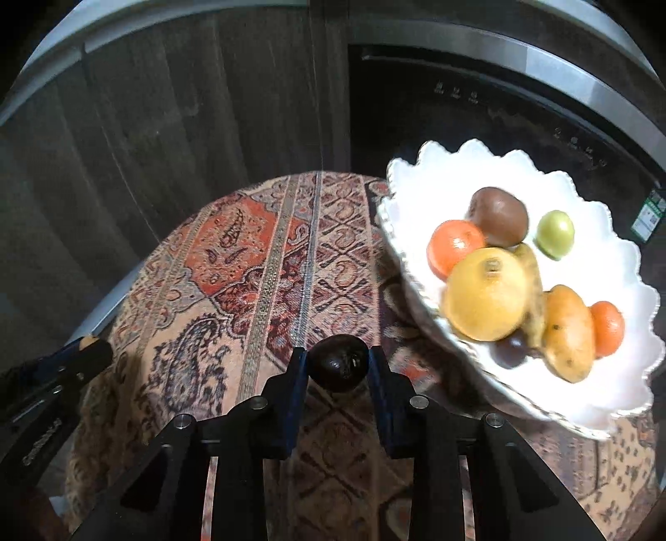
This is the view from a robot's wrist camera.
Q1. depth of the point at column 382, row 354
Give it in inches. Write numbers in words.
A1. four inches

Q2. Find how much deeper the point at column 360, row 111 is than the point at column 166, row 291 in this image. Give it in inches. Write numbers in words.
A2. eight inches

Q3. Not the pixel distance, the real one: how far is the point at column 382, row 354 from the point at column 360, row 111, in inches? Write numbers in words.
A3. eighteen inches

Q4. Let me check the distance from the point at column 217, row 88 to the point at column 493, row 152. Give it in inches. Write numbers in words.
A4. sixteen inches

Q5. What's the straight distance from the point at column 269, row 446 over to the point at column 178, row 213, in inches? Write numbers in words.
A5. fourteen inches

